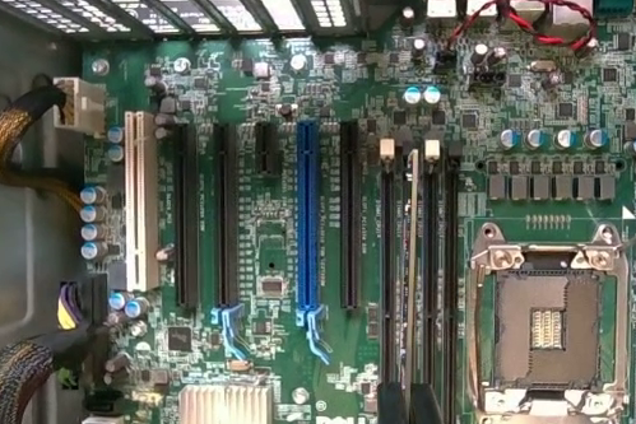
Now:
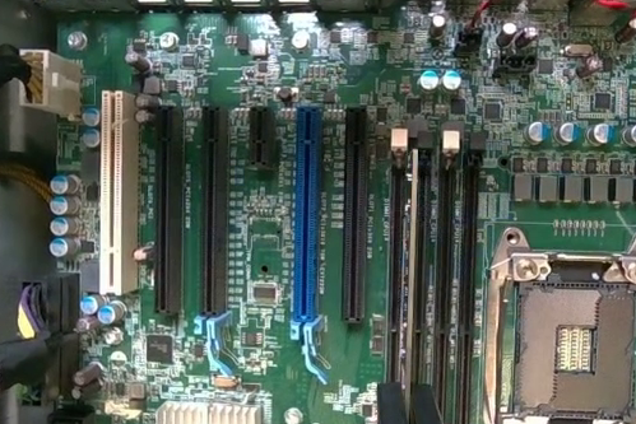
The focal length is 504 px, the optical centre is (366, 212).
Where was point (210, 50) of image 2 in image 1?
[219, 72]
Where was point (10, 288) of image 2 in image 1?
[49, 287]
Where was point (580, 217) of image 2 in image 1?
[549, 212]
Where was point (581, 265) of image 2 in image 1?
[551, 254]
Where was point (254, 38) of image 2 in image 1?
[257, 62]
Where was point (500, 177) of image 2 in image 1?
[477, 179]
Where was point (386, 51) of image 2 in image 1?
[374, 70]
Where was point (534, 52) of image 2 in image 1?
[504, 68]
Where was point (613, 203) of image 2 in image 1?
[577, 199]
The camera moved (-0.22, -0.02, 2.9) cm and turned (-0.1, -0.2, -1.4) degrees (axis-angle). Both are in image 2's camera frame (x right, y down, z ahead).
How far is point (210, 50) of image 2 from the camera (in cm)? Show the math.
Same point in image 1: (219, 72)
Lens distortion: small
Corrected for the turn = (219, 72) rotated by (0.1, 0.2, 1.4) degrees = (224, 68)
Shift in y = 68 - 50 = 18 px
Pixels from centre = 68 - 212 = -144 px
Depth = (focal length * move down - pixels from centre * move ahead) / shift = (504 * (-0.02) - (-144) * 2.9) / 18 = (-10.08 - (-417.6)) / 18 = 407.52 / 18 = 22.6 cm
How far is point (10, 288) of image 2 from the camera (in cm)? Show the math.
Same point in image 1: (49, 287)
Lens distortion: small
Corrected for the turn = (49, 287) rotated by (0.1, 0.2, 1.4) degrees = (50, 278)
Shift in x = 50 - 10 = 40 px
Pixels from centre = 50 - 366 = -316 px
Depth = (focal length * move right - pixels from centre * move ahead) / shift = (504 * (-0.22) - (-316) * 2.9) / 40 = (-110.88 - (-916.4)) / 40 = 805.52 / 40 = 20.1 cm
